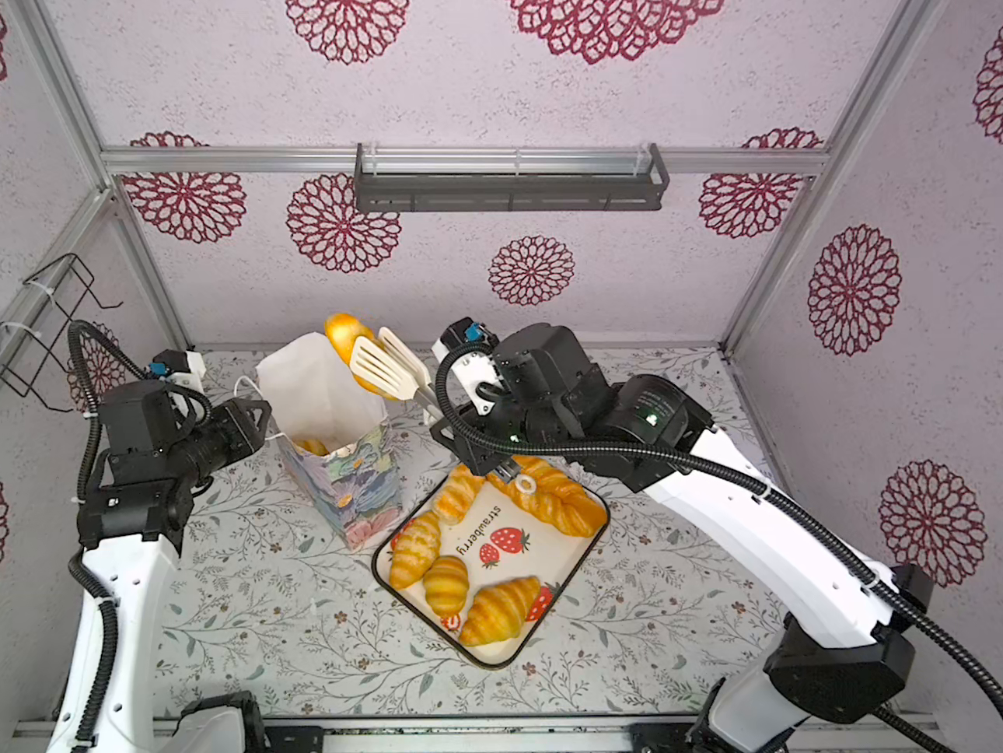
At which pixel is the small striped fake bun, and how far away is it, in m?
(445, 581), 0.870 m
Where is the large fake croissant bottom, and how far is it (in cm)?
(497, 613), 83.0 cm
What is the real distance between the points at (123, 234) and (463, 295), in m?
0.64
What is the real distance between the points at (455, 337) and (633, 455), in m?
0.21
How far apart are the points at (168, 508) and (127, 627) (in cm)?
10.8
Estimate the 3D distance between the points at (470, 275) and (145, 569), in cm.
84.2
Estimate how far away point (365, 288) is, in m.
1.17
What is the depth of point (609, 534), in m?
0.96
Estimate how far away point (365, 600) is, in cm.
89.9
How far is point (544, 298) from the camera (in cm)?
120.6
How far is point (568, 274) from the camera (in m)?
1.16
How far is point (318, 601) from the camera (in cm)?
89.4
